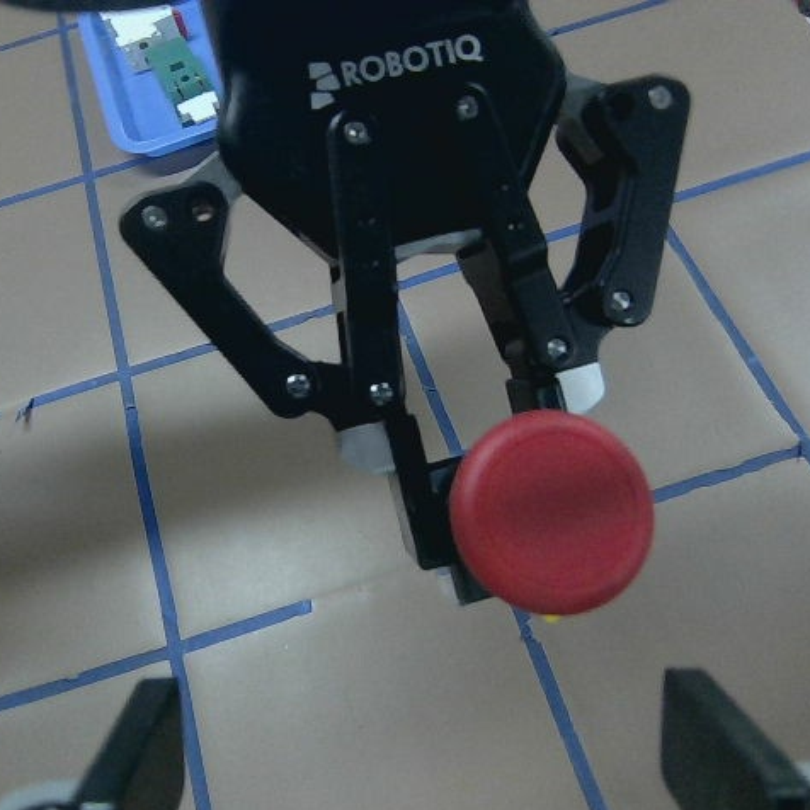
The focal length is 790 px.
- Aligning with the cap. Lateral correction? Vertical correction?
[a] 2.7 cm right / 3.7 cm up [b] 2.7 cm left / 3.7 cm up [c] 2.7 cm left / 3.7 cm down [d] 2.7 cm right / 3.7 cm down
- [a] 2.7 cm right / 3.7 cm up
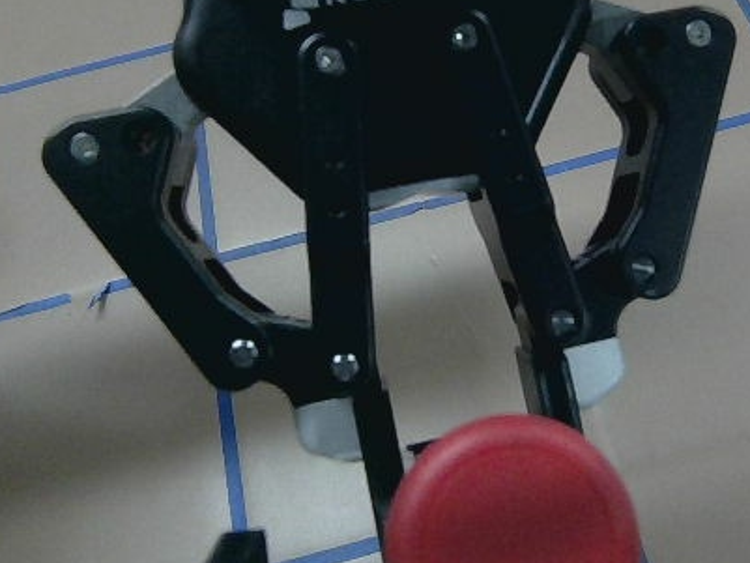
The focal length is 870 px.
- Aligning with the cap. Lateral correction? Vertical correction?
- 0.5 cm left / 1.5 cm up.
